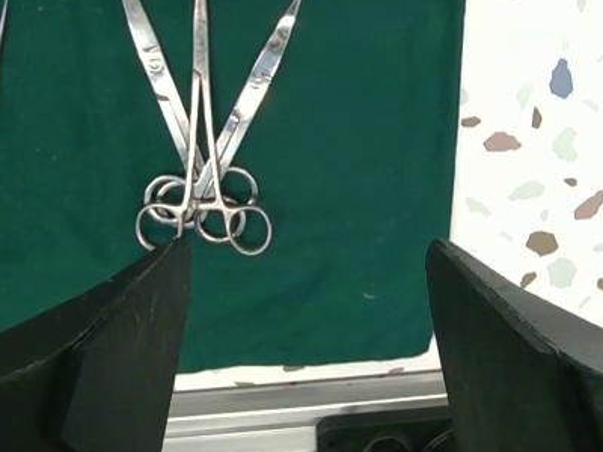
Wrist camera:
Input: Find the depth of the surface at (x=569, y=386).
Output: Somewhere near 69 mm.
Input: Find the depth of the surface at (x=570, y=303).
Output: Somewhere near 374 mm.
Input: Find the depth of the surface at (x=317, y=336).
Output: Somewhere near 362 mm.
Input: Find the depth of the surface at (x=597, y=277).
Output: Somewhere near 365 mm.
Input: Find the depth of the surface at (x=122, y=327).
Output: Somewhere near 98 mm.
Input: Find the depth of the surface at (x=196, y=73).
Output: Somewhere near 279 mm.
